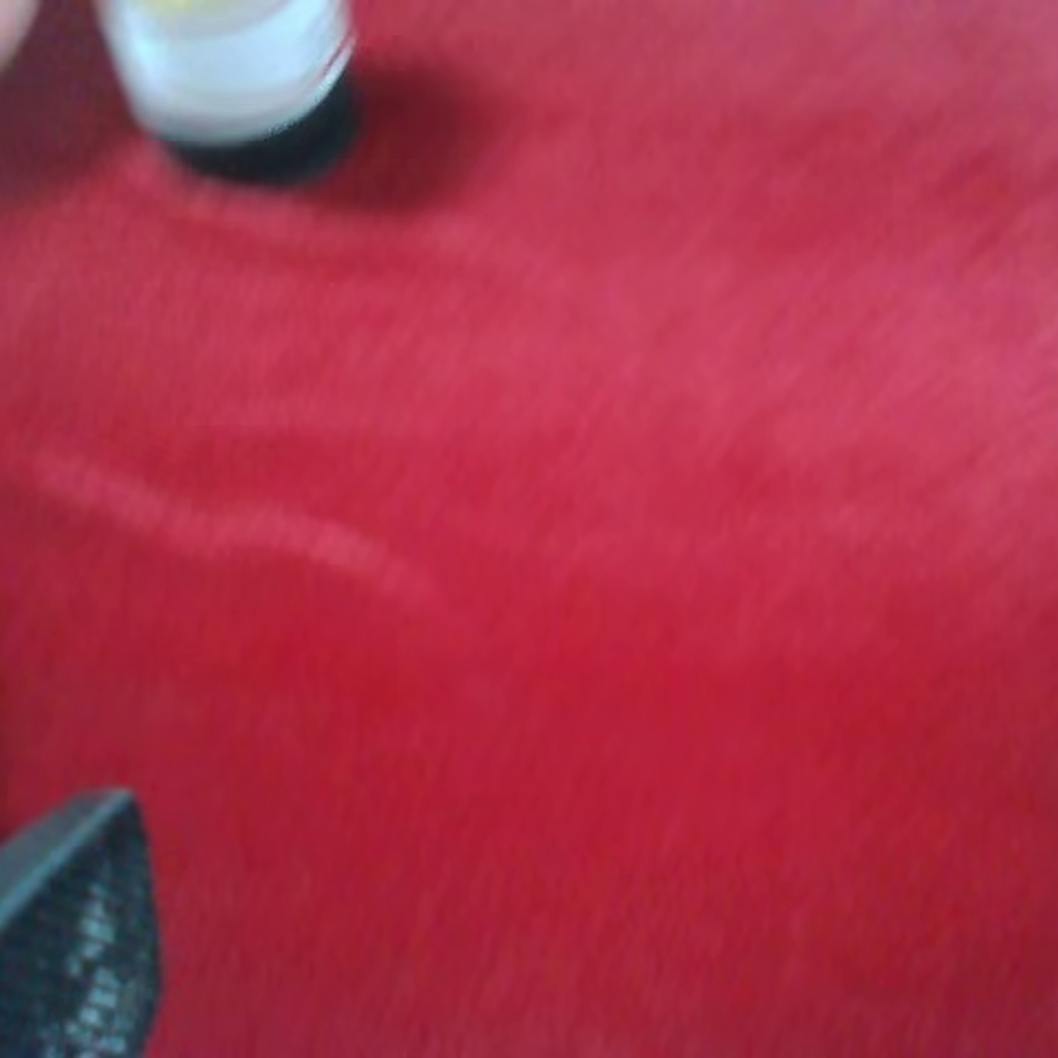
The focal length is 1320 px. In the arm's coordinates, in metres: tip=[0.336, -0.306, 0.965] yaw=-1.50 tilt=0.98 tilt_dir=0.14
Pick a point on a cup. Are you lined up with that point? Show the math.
Cup: at (239, 87)
Spot straight below the gripper: below the image
Gap right in the image: about -0.151 m
Gap up in the image: about 0.348 m
Image right, in the arm's axes = (cos(yaw), sin(yaw)) = (cos(-1.50), sin(-1.50)) = (0.071, -0.997)
Image up, in the arm's axes = (-sin(yaw), cos(yaw)) = (0.997, 0.071)
Move = gap right * image right + gap up * image up = -0.151 * (0.071, -0.997) + 0.348 * (0.997, 0.071) = (0.336, 0.175) m
Target = tip + move = (0.336, -0.306) + (0.336, 0.175) = (0.672, -0.131) m
Length of the move = sqrt(0.336^2 + 0.175^2) = 0.379 m
Lined up (within 0.02 m)? 0.379 >= 0.02, so no
